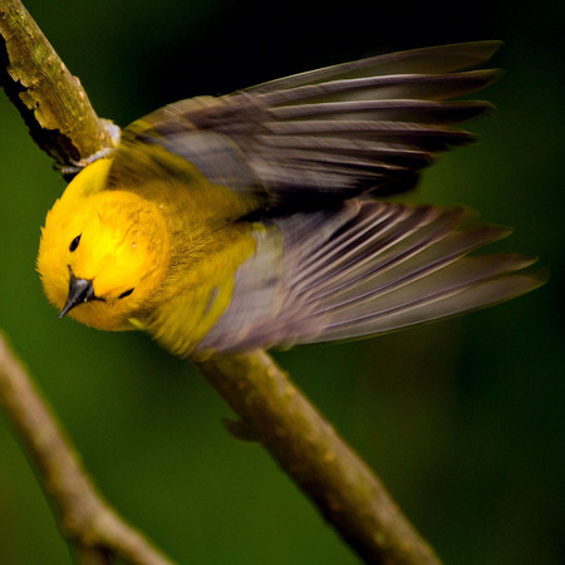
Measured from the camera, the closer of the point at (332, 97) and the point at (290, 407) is the point at (332, 97).
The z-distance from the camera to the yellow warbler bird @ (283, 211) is 22.9 cm.
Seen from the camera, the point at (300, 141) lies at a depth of 21.5 cm.
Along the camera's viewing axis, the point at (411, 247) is 22.6 cm out.
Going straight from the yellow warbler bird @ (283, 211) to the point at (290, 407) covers 3.9 cm.
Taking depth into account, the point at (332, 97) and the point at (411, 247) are 3.0 cm apart.
